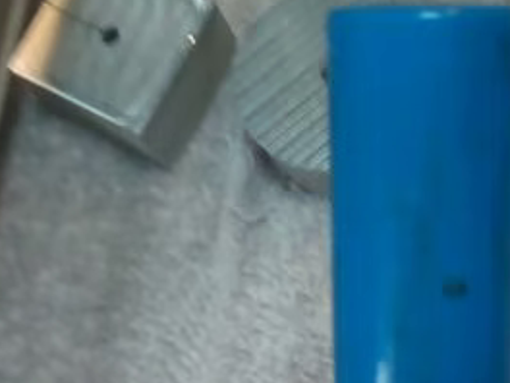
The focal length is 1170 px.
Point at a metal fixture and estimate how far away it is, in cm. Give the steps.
Pixel: (124, 47)
Opposite edges: (43, 2), (211, 97)
Size in the image = sqrt((211 - 43)^2 + (97 - 2)^2) = 193 px
Actual size: about 4.8 cm
Distance = focal length * actual size / size in the image = 1170 * 4.8 / 193 = 29.1 cm
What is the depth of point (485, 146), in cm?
8.6
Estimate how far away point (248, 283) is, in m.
0.308
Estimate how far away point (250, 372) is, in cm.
30.3
